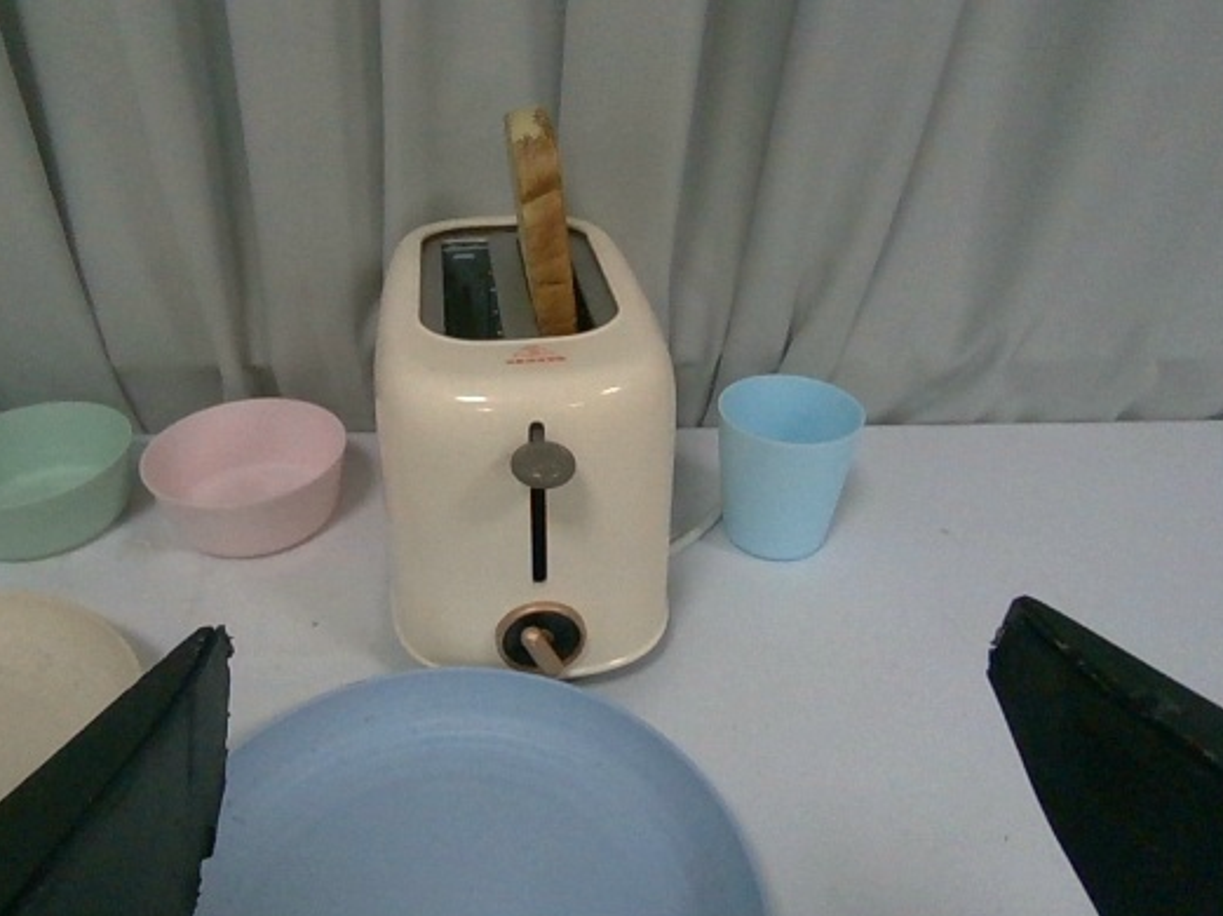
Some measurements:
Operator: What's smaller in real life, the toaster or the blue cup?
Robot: blue cup
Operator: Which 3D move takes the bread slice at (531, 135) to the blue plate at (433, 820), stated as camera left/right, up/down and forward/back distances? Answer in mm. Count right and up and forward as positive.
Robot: (-40, -283, -38)
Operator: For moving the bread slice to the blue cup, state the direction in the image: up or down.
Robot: down
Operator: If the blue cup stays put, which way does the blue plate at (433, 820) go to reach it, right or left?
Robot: right
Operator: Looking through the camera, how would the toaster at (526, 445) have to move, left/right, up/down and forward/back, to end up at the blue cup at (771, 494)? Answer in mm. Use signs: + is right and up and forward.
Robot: (132, -29, 133)
